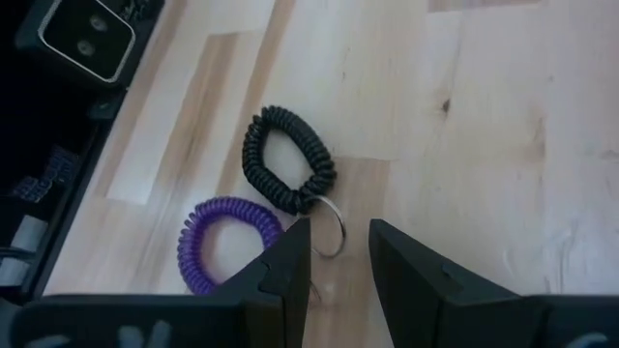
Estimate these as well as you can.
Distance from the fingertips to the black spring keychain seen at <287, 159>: 0.048 meters.
